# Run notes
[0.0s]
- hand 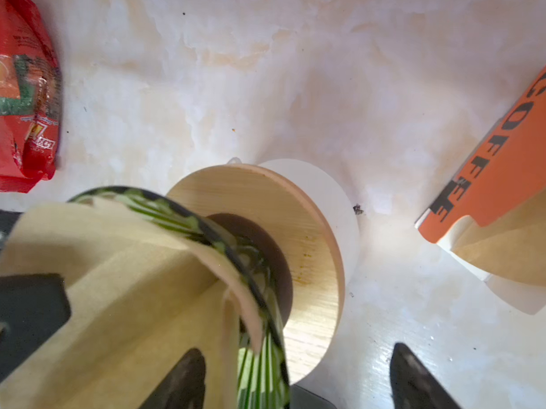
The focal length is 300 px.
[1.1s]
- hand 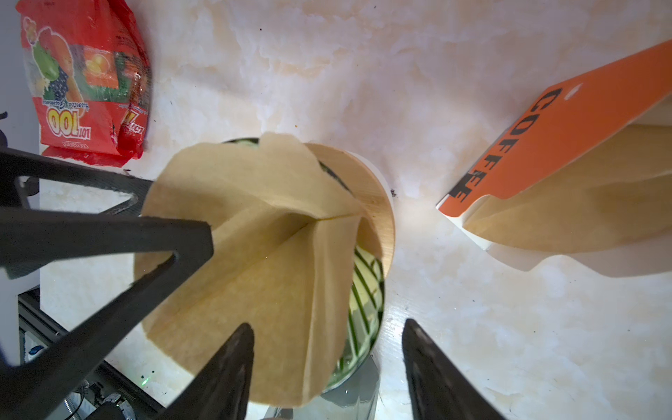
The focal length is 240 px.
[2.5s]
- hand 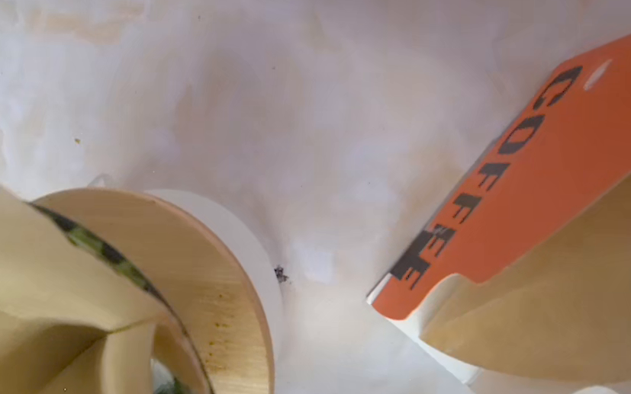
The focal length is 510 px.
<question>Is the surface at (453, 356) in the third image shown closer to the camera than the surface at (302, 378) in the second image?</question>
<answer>no</answer>
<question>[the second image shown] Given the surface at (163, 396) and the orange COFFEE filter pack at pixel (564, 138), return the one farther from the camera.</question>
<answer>surface at (163, 396)</answer>
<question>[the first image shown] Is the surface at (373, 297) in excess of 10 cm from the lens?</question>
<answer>yes</answer>
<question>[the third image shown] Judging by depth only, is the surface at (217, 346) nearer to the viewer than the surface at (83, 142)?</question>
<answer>yes</answer>
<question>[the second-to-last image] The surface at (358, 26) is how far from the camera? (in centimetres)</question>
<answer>20.5</answer>
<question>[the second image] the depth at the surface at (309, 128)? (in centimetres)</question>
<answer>23.1</answer>
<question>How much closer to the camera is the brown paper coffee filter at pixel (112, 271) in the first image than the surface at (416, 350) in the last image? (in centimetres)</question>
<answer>11.3</answer>
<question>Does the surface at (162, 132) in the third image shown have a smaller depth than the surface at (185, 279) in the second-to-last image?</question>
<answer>no</answer>
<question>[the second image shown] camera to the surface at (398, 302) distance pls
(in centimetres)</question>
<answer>22.7</answer>
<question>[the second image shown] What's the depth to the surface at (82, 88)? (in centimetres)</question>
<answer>25.5</answer>
